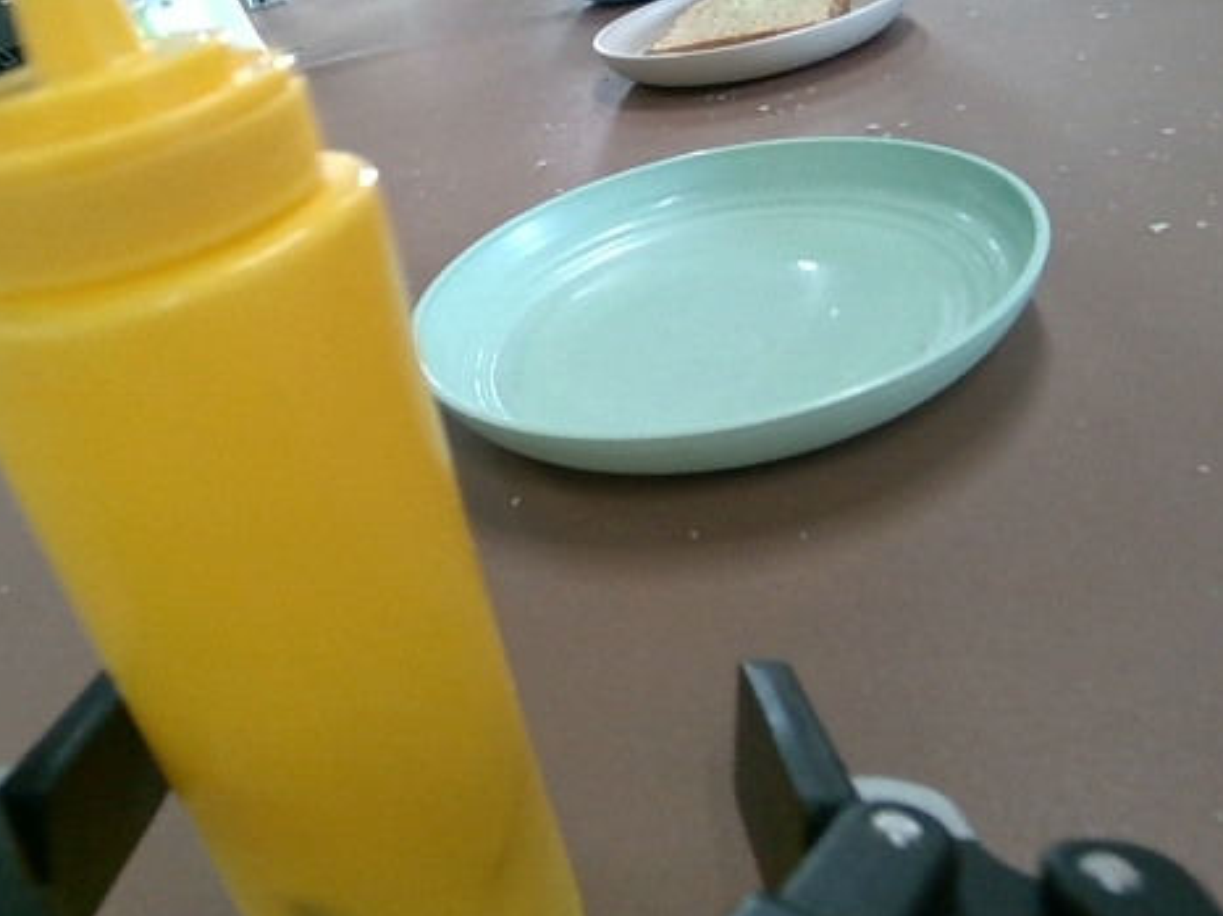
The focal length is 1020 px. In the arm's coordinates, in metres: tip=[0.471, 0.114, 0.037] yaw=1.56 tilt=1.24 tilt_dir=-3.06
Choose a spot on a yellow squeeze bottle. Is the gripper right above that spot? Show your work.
Yellow squeeze bottle: pixel (250, 497)
Spot straight below the gripper: (539, 859)
Error right in the picture: about 0.002 m
Error up in the picture: about -0.042 m, ignoring height (the point only appears above the landing spot because of the viewpoint)
Picture right, in the arm's axes = (cos(yaw), sin(yaw)) = (cos(1.56), sin(1.56)) = (0.011, 1.000)
Picture up, in the arm's axes = (-sin(yaw), cos(yaw)) = (-1.000, 0.011)
Move = error right * picture right + error up * picture up = 0.002 * (0.011, 1.000) + (-0.042) * (-1.000, 0.011) = (0.042, 0.002) m
New position = tip + move = (0.471, 0.114) + (0.042, 0.002) = (0.513, 0.116) m
Length of the move = sqrt(0.042^2 + 0.002^2) = 0.042 m
Lined up (within 0.02 m)? 0.042 >= 0.02, so no
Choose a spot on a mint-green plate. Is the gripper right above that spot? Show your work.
Mint-green plate: pixel (736, 300)
Spot straight below the gripper: (539, 859)
Error right in the picture: about 0.073 m
Error up in the picture: about 0.189 m
Picture right, in the arm's axes = (cos(yaw), sin(yaw)) = (cos(1.56), sin(1.56)) = (0.011, 1.000)
Picture up, in the arm's axes = (-sin(yaw), cos(yaw)) = (-1.000, 0.011)
Move = error right * picture right + error up * picture up = 0.073 * (0.011, 1.000) + 0.189 * (-1.000, 0.011) = (-0.188, 0.075) m
New position = tip + move = (0.471, 0.114) + (-0.188, 0.075) = (0.283, 0.189) m
Length of the move = sqrt((-0.188)^2 + 0.075^2) = 0.202 m
Lined up (within 0.02 m)? 0.202 >= 0.02, so no
